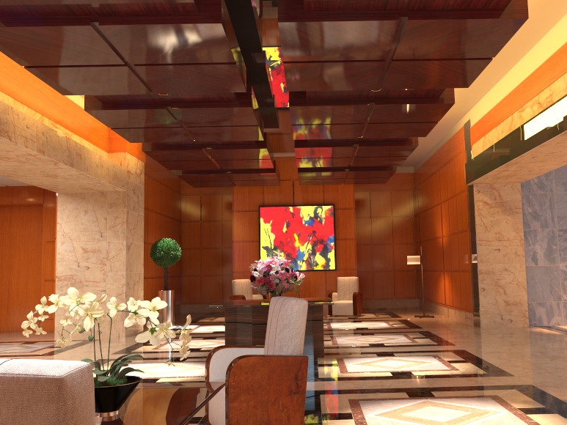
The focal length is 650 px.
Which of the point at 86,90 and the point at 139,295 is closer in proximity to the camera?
the point at 86,90

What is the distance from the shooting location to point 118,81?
7.26 m

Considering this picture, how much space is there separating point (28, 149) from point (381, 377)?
5.12 m

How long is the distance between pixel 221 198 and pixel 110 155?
7.03 m

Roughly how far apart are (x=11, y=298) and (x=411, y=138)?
9056mm

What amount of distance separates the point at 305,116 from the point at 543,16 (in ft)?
10.9

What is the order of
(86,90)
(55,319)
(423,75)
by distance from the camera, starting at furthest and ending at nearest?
(55,319), (86,90), (423,75)

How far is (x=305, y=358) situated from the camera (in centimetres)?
452

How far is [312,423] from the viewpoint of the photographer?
5.00 m

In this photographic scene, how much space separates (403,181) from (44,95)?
11991 millimetres

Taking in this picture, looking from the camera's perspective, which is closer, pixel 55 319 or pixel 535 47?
pixel 535 47

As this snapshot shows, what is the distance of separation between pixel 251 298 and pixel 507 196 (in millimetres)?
7069

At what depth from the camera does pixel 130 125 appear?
371 inches

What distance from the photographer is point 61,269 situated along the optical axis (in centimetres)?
1247

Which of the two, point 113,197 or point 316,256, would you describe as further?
point 316,256

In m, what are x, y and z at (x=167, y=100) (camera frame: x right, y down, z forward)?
(-1.49, -1.44, 8.44)

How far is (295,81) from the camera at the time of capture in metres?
7.31

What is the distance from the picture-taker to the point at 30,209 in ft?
47.0

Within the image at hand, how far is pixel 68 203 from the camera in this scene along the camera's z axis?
41.3 feet

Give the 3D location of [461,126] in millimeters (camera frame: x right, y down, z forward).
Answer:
(3664, -1772, 13142)

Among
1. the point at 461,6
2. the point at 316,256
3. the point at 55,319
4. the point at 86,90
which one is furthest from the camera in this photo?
the point at 316,256

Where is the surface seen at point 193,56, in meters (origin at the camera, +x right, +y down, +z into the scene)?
(-0.88, -1.54, 6.41)

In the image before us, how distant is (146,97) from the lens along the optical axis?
829 centimetres
